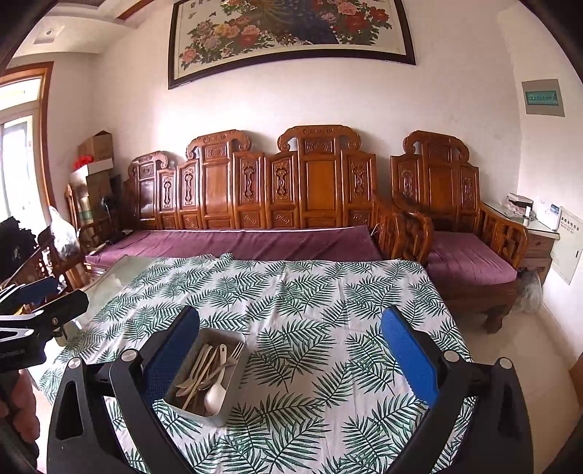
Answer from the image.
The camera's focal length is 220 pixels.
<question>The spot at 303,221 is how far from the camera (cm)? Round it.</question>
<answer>Around 140 centimeters.</answer>
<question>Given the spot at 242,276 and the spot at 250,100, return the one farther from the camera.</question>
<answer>The spot at 250,100.</answer>
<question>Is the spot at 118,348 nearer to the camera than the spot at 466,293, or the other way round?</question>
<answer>The spot at 118,348.</answer>
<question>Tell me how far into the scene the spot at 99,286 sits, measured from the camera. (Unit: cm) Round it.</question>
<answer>Around 68 centimeters.</answer>
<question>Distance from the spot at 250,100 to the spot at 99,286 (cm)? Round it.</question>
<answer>Around 139 centimeters.</answer>
